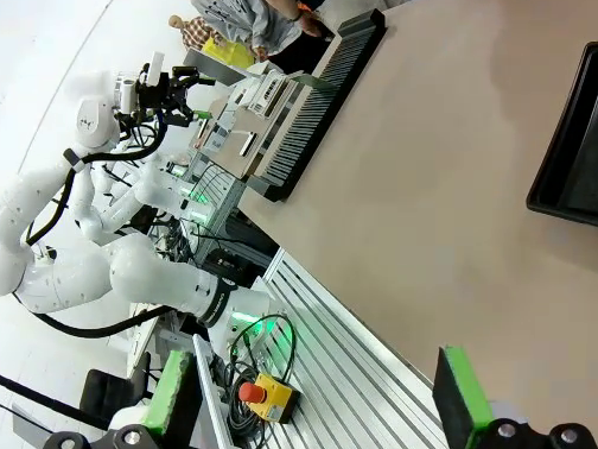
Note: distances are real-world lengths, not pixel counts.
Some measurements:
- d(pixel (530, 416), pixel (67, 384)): 396.1 centimetres
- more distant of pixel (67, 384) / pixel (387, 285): pixel (67, 384)
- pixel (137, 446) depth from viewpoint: 9.3 centimetres
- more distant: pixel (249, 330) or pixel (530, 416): pixel (249, 330)
